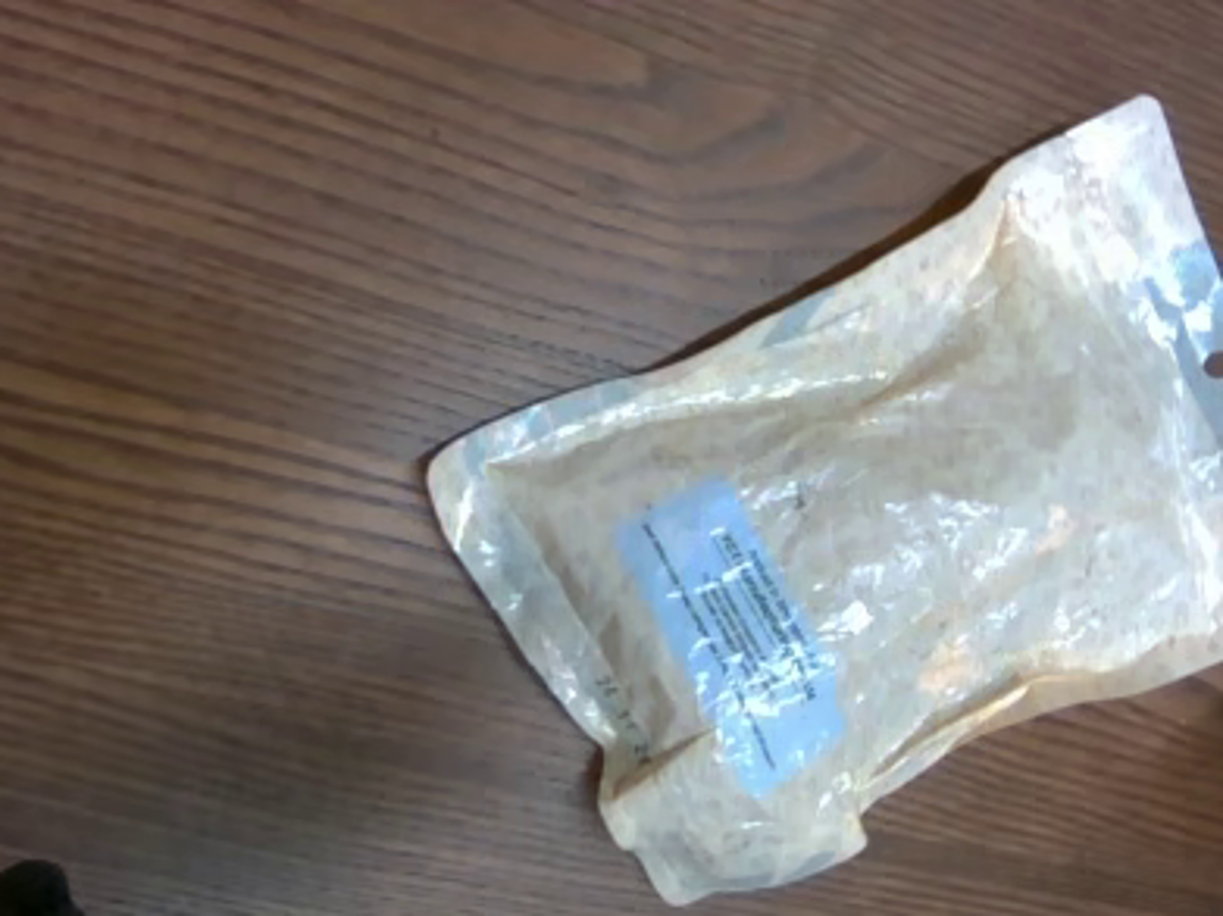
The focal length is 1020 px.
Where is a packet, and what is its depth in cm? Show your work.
Position in the image: (880, 533)
Edges: (795, 306), (1004, 722)
Size in the image = √((1004 − 795)² + (722 − 306)²) = 466 px
Actual size ≈ 13.1 cm
Depth = focal length × actual size / size in the image = 1020 × 13.1 / 466 = 28.7 cm
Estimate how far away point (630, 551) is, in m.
0.26
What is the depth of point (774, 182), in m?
0.28
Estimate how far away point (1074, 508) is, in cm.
27.1
